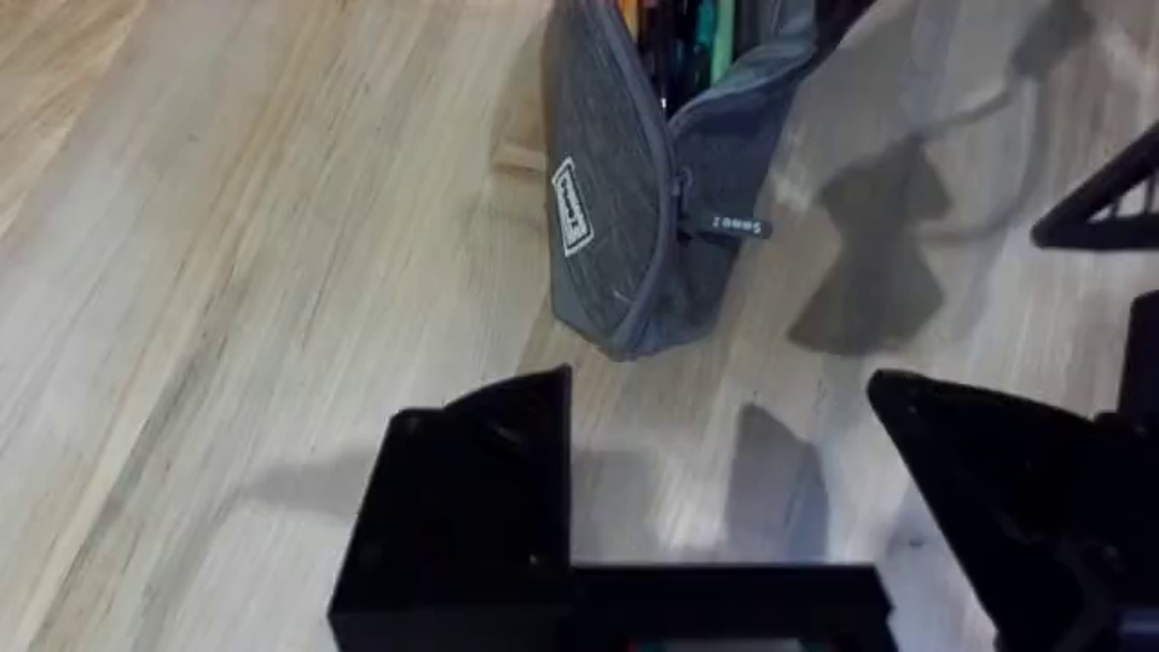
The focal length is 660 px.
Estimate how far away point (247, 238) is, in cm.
29.8
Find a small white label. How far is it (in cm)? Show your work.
Position in the image: (576, 234)
Edge pixels: (564, 162), (579, 248)
Span in pixels = √((579 - 564)² + (248 - 162)²) = 87 px
Physical span ≈ 3.8 cm
Depth = focal length · physical span / span in pixels = 660 · 3.8 / 87 = 28.8 cm
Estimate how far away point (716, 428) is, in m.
0.305
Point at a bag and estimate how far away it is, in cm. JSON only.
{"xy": [654, 174], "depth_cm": 24.1}
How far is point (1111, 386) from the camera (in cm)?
33.3
